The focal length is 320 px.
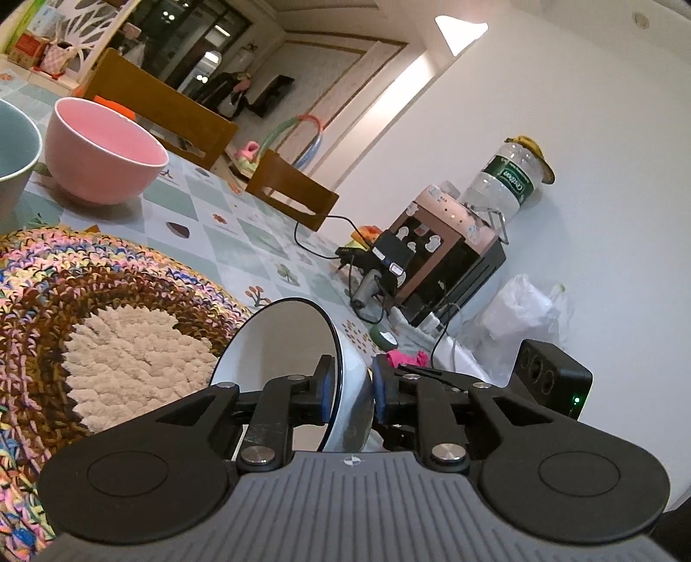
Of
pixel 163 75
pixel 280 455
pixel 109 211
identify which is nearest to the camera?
pixel 280 455

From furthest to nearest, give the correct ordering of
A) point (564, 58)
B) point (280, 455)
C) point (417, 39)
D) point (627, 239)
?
point (417, 39), point (564, 58), point (627, 239), point (280, 455)

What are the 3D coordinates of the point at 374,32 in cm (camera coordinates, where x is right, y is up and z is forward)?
(23.4, 289.2, 291.5)

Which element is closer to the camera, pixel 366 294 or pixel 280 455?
pixel 280 455

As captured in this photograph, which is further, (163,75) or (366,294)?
(163,75)

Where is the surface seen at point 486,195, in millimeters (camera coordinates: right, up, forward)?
(398, 265, 893)

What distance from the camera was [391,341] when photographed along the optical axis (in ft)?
1.919

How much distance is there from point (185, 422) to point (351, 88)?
3508mm

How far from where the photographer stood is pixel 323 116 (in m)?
3.028

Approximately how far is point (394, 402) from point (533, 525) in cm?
6.2

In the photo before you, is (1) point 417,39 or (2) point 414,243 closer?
(2) point 414,243

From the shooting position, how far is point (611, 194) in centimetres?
78.0

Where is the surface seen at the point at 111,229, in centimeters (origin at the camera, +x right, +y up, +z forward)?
(-24.8, 5.6, 26.0)

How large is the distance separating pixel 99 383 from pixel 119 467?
132 mm

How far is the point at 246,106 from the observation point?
391.3cm

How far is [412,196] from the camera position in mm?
1238

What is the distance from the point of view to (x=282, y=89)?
3.663m

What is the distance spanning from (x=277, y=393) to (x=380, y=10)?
3.652m

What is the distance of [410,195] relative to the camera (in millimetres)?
1243

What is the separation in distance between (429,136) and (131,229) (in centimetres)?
125.5

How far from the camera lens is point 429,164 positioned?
1225 mm

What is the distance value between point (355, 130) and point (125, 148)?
104.52 inches

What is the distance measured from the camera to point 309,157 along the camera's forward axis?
2923mm
